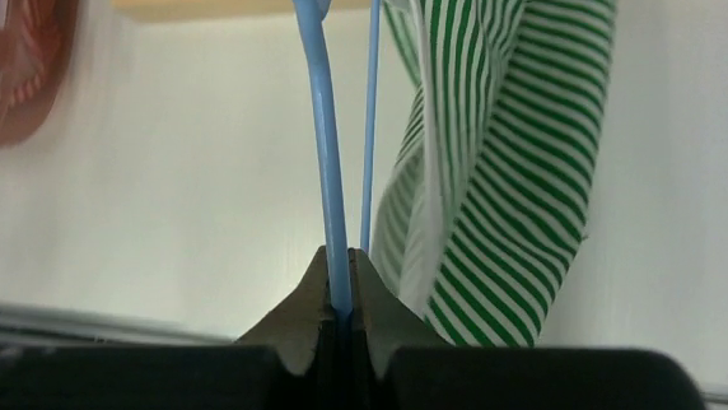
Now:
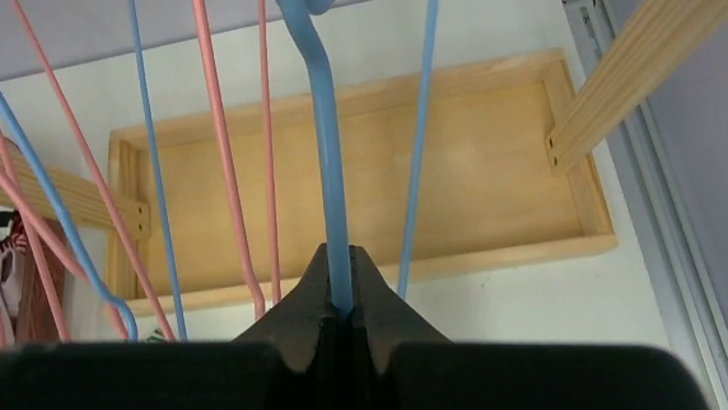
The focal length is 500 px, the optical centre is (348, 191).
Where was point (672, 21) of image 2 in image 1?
out of view
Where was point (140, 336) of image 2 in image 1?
[154, 42]
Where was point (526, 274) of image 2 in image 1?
[638, 1]
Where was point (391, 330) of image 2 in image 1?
on the gripper
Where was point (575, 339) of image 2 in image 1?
[688, 92]
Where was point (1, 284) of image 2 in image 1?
out of view
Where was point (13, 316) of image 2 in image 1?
out of view
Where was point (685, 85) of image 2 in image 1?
out of view
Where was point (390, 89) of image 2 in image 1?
out of view
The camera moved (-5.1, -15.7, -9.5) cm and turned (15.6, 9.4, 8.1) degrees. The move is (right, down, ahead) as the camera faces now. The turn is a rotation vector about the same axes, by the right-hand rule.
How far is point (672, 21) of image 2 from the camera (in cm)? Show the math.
Same point in image 1: out of view, so can't triangulate
Estimated depth ≈ 29.4 cm
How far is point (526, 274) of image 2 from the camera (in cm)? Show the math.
Same point in image 1: (638, 1)
Lens distortion: small
Corrected for the turn = (638, 1) rotated by (-15.6, -9.4, -8.1) degrees = (506, 125)
Shift in y = 125 − 274 = -149 px
Pixels from centre = 125 − 191 = -66 px
Depth = (focal length × move down − pixels from centre × move ahead) / shift = (500 × (-15.7) − (-66) × (-9.5)) / (-149) = (-7850 − 627) / (-149) = -8477 / (-149) = 56.9 cm
